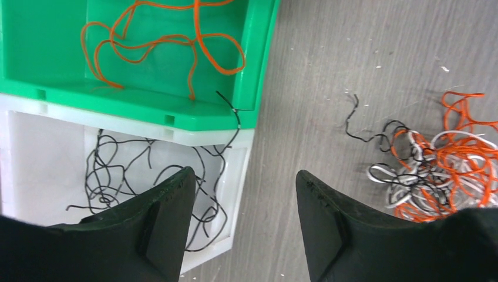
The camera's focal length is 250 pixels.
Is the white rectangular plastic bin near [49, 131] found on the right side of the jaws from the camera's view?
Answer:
no
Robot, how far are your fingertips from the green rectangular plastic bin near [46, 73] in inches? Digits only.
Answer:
7
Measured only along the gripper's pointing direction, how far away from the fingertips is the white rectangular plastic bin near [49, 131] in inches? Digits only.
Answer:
2
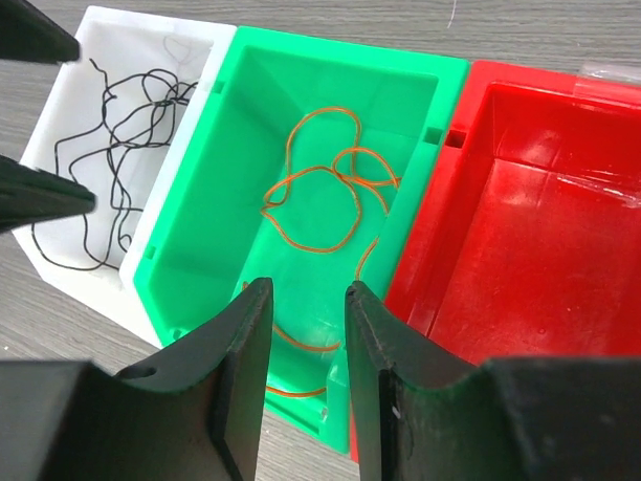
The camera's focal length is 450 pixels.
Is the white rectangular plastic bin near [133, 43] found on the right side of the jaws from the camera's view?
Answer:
no
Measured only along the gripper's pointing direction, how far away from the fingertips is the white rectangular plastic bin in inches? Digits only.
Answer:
7
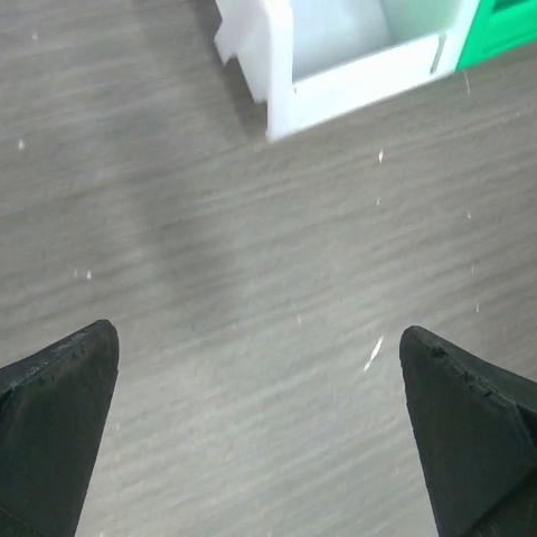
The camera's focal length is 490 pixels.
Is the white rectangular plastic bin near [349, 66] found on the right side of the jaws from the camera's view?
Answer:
yes
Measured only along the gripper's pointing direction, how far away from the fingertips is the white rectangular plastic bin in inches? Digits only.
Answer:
6
